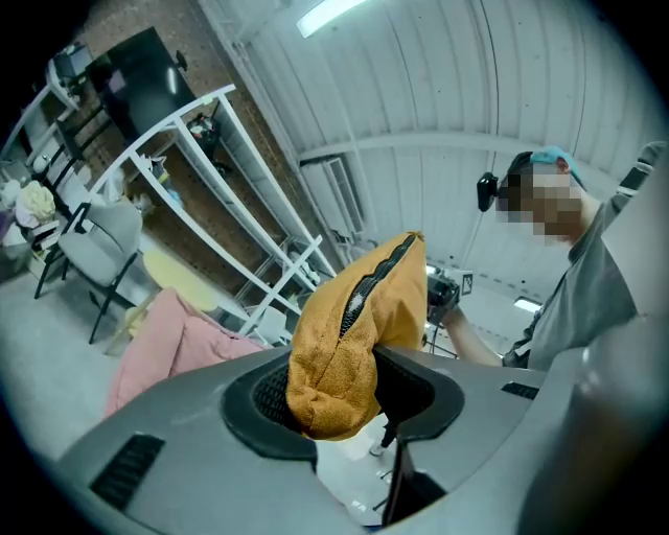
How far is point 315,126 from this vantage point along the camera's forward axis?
1.73 m

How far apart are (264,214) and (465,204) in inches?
103.45

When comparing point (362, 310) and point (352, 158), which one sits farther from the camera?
point (352, 158)

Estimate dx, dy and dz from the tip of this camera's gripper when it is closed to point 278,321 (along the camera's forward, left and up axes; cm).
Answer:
(193.2, 85.5, -71.3)

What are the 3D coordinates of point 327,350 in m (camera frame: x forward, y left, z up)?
(0.083, 0.007, -0.048)

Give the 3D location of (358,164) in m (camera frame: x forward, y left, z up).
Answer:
(1.740, -0.228, 1.260)

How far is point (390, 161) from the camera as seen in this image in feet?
5.37

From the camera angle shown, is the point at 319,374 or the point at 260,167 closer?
the point at 319,374

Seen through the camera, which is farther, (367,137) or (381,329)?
(367,137)

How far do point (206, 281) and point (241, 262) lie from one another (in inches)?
21.98

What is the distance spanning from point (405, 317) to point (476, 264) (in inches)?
108.10

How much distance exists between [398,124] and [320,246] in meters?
2.44

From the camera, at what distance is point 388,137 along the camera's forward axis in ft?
4.18

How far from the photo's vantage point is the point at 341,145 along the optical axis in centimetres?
163.9

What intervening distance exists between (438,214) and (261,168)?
215.6 cm

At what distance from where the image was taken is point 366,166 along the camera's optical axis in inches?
74.17

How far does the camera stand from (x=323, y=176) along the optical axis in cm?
206.1

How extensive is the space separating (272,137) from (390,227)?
2297 millimetres

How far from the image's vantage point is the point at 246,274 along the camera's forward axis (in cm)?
157.1

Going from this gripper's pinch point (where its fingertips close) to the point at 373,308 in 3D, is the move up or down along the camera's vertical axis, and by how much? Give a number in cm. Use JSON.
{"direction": "up", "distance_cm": 2.7}

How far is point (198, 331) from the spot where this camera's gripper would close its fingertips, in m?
0.57

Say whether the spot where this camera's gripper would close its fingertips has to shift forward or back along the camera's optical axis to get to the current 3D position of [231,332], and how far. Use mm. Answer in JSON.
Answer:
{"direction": "forward", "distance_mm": 413}

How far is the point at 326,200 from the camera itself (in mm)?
2443

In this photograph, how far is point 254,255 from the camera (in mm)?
2202

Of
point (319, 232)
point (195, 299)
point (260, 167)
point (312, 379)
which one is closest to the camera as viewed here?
point (312, 379)

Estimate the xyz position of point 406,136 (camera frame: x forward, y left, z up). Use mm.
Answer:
(1165, -625, 1226)

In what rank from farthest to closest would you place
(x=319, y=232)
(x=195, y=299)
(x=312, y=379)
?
(x=319, y=232), (x=195, y=299), (x=312, y=379)
